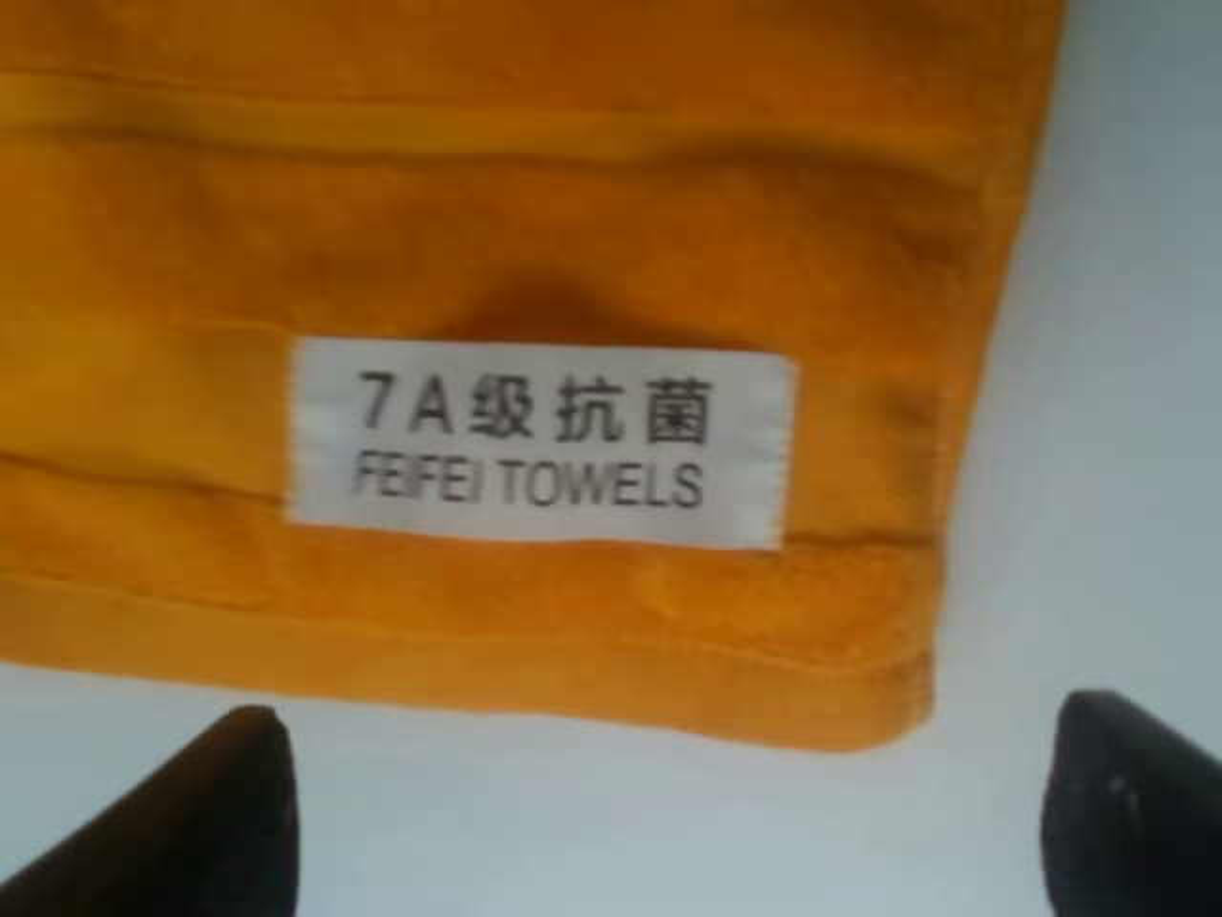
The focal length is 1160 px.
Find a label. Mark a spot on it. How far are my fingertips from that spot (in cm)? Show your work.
Where the fingertips would meet: at (654, 749), depth ≈ 12.4 cm
Label: at (539, 442), depth ≈ 17.6 cm
Forward = object depth - fingertip depth = 17.6 - 12.4 = 5.2 cm
Right of the fingertips ≈ -1.6 cm
Down from the fingertips ≈ -3.4 cm
Straight-line distance = sqrt(forward^2 + right^2 + down^2) = sqrt(5.2^2 + (-1.6)^2 + (-3.4)^2) = 6.4 cm
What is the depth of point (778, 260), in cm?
17.0
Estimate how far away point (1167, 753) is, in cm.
10.4
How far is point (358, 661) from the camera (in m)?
0.195
